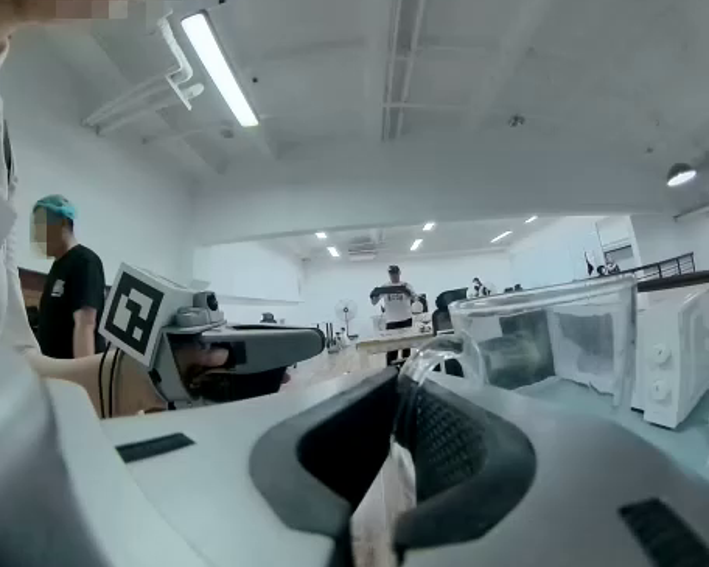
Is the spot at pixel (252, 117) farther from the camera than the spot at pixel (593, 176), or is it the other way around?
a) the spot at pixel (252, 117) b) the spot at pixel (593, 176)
b
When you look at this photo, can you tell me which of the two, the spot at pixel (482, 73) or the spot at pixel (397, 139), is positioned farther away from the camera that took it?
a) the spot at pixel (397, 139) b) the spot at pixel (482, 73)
a
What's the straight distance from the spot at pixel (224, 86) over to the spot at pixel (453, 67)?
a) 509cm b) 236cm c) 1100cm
b
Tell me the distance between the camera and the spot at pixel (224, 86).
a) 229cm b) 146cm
b
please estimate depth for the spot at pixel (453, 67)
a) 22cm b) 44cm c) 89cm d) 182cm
d
